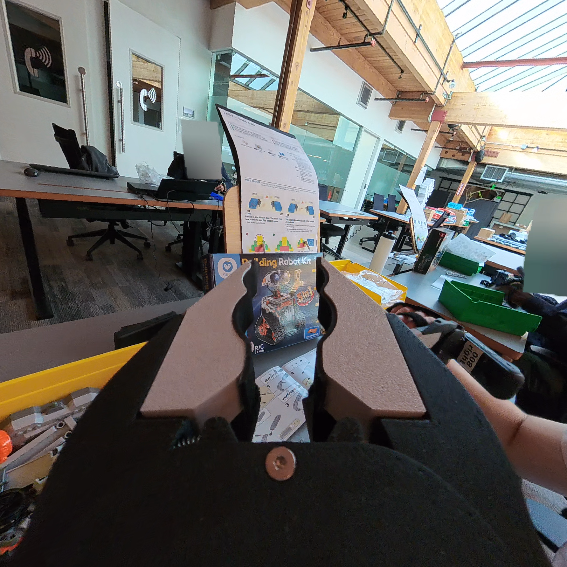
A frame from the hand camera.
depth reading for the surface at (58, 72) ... 307 centimeters
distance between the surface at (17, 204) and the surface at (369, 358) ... 204 centimeters
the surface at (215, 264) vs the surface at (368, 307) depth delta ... 41 centimeters
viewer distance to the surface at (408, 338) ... 8 centimeters
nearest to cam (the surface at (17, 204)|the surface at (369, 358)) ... The surface at (369, 358)
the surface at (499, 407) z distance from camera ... 43 centimeters
